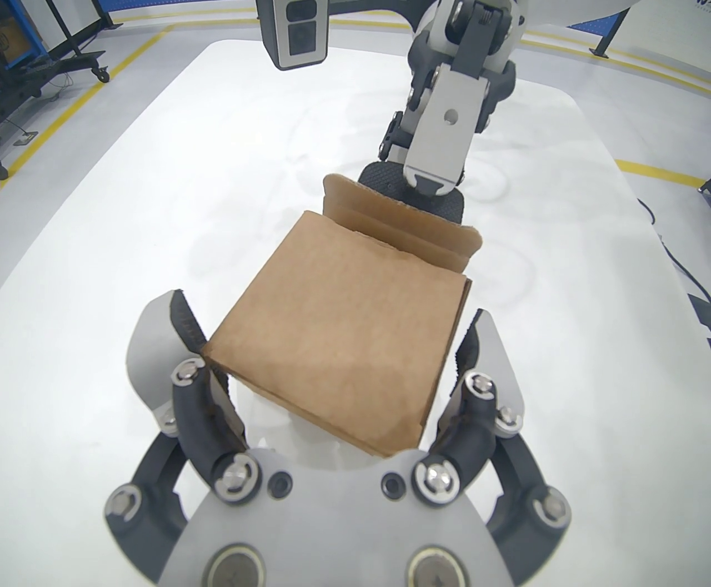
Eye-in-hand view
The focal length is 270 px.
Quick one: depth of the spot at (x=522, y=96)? about 380 mm
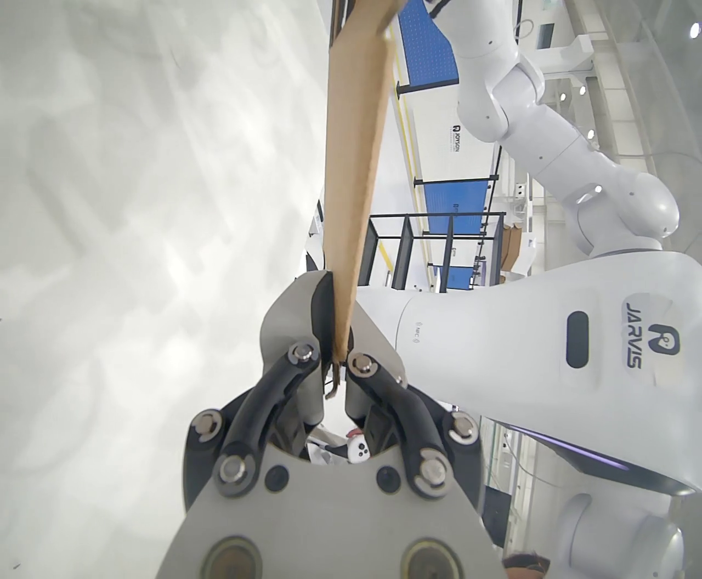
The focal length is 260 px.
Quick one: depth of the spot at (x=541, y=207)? about 4370 mm
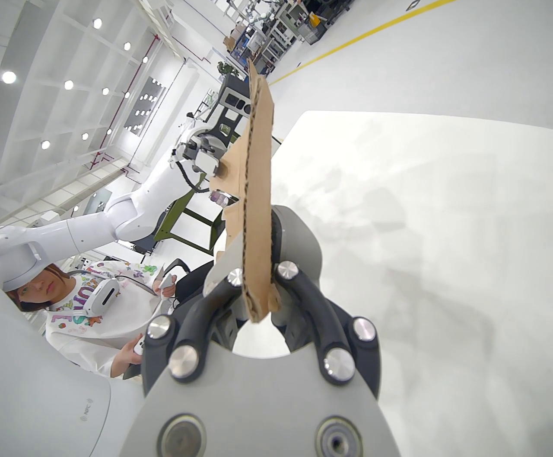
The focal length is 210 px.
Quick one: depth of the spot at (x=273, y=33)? about 3168 mm
